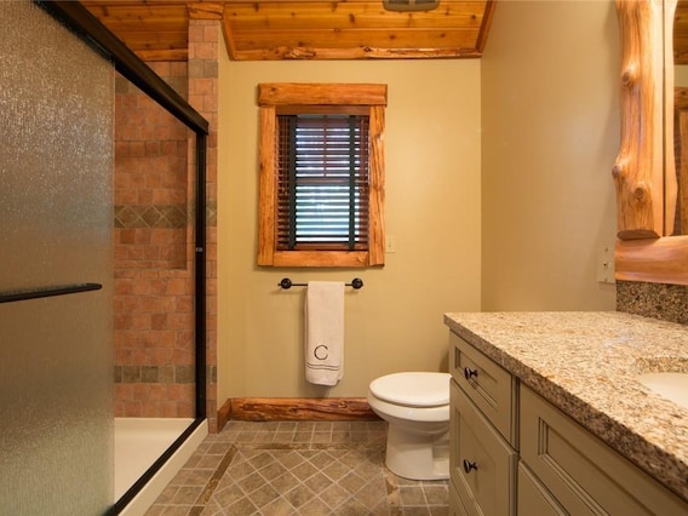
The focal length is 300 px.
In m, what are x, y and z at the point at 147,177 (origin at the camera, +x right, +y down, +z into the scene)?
(-1.24, -0.51, 1.92)

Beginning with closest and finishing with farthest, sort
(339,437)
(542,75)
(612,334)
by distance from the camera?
(612,334) → (542,75) → (339,437)

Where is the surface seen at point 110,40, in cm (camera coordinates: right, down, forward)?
(-82, -77, 107)

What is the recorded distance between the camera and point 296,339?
1.94 meters

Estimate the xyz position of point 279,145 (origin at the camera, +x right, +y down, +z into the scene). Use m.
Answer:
(-0.42, -0.73, 1.95)

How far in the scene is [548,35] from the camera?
1.29 m

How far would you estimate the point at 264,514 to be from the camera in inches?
47.3

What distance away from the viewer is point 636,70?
2.80 ft

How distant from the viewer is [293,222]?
1.94m

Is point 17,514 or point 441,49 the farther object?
point 441,49

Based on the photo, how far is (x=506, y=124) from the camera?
63.2 inches

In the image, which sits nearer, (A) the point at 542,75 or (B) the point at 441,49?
(A) the point at 542,75

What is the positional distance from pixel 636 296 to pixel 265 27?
2271 millimetres

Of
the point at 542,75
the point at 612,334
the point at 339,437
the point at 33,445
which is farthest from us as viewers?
the point at 339,437

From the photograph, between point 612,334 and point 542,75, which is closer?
point 612,334

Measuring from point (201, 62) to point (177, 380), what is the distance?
186 centimetres

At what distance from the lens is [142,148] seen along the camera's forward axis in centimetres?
192

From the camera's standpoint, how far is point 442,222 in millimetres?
1938

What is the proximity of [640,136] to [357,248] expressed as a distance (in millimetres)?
1357

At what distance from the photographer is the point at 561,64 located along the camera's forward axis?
1.20 metres

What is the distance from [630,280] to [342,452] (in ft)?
4.80

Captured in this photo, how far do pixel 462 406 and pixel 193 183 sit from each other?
69.9 inches

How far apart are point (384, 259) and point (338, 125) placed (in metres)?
0.92
